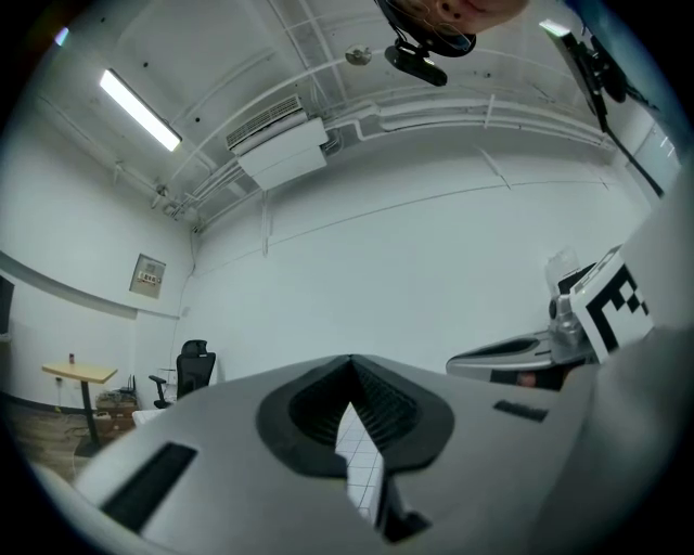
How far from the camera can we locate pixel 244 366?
127.4cm

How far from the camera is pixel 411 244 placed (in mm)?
1195

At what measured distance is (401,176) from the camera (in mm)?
1440

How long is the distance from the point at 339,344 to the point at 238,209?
7.773 ft

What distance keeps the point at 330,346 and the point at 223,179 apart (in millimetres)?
2347

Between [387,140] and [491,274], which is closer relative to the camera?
[491,274]

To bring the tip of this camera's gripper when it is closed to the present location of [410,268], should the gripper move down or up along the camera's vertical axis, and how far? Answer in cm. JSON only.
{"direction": "up", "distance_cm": 10.8}

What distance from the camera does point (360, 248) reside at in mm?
1307

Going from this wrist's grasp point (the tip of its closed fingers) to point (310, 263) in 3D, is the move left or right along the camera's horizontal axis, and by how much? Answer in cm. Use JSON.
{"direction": "left", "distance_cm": 33.3}

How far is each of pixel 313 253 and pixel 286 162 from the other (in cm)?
102.7

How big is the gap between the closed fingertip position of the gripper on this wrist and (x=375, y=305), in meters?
1.052

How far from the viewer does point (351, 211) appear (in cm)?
145.5

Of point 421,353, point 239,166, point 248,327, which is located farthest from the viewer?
point 239,166

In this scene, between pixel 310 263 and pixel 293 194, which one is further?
pixel 293 194

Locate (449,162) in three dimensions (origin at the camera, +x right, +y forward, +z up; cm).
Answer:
(105.8, 134.5, 119.1)

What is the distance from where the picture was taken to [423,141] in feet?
5.034

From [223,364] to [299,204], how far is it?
1.930m

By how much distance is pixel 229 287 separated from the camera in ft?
5.371

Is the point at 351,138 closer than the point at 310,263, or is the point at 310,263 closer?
the point at 310,263

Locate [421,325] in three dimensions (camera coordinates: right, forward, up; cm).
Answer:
(48.1, 100.2, -33.0)

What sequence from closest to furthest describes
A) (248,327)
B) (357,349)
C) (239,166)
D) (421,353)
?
(421,353) → (357,349) → (248,327) → (239,166)

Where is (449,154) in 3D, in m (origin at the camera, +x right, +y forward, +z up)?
(1.105, 1.373, 1.327)

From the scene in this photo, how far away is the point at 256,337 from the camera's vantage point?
1.329 meters

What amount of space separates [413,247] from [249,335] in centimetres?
162.6

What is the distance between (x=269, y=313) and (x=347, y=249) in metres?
0.894

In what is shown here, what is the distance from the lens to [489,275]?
3.119ft

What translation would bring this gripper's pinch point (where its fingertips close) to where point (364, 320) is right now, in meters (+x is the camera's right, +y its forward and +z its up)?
(0.110, 1.012, -0.260)
